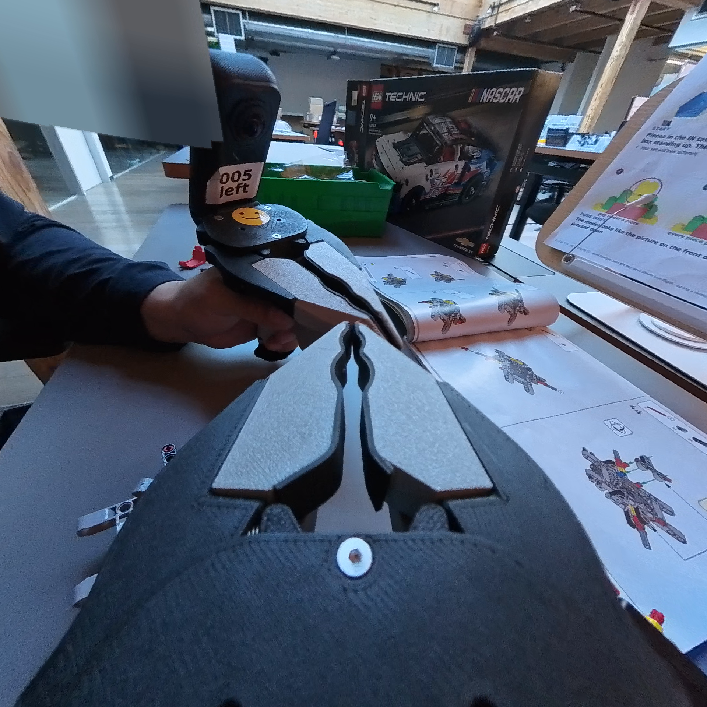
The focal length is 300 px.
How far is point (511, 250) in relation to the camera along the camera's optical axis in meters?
0.623

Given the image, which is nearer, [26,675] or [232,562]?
[232,562]

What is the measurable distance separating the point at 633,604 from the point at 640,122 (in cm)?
48.8

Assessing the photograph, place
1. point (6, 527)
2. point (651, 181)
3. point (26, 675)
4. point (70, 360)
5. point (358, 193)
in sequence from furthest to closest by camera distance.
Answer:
1. point (358, 193)
2. point (651, 181)
3. point (70, 360)
4. point (6, 527)
5. point (26, 675)

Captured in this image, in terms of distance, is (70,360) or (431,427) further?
(70,360)

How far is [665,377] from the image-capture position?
312mm

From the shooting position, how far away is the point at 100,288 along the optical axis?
261 millimetres

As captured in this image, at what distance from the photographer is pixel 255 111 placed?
0.551 feet

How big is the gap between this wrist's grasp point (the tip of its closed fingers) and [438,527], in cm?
10.8

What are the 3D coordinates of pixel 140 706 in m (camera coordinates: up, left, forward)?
(-0.043, 0.026, 0.036)

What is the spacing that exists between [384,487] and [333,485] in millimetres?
14

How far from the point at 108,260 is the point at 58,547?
9.17 inches

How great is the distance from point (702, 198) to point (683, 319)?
129 millimetres

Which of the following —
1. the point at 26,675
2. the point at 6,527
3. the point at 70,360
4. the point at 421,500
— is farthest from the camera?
the point at 70,360

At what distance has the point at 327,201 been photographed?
0.562m

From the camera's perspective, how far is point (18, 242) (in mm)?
266

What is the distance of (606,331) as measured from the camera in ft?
1.256

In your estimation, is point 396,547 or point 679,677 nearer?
point 396,547

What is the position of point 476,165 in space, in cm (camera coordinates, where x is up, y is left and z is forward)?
(32.1, -21.0, 50.8)

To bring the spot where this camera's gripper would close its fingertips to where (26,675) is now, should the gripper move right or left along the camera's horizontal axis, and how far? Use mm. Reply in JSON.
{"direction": "left", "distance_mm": 137}

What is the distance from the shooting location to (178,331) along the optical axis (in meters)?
0.261

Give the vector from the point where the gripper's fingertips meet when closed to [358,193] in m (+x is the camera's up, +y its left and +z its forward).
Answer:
(0.287, -0.009, 0.407)

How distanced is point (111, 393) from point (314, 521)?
20.4cm

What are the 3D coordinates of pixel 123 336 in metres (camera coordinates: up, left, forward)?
(0.016, 0.218, 0.281)

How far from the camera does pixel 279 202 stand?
551mm

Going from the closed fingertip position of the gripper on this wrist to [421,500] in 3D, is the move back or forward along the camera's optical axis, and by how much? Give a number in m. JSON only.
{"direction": "back", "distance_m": 0.088}

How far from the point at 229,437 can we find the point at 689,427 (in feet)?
1.201
